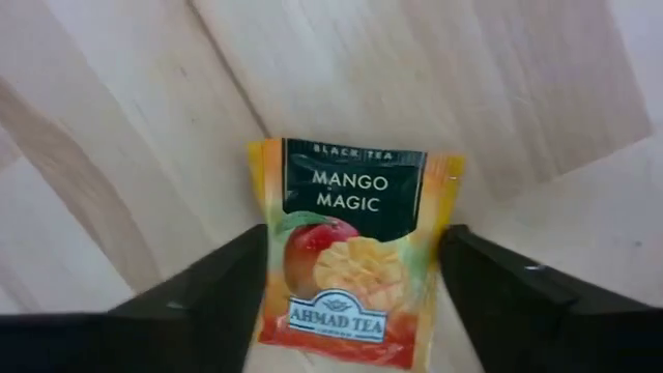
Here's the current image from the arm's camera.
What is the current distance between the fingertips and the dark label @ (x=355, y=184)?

33 millimetres

